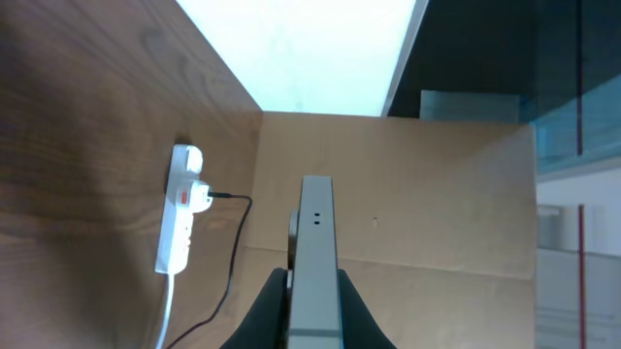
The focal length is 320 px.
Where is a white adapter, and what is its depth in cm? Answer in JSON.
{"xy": [188, 200], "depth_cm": 49.4}
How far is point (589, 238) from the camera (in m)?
2.312
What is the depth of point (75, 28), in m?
0.324
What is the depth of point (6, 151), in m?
0.267
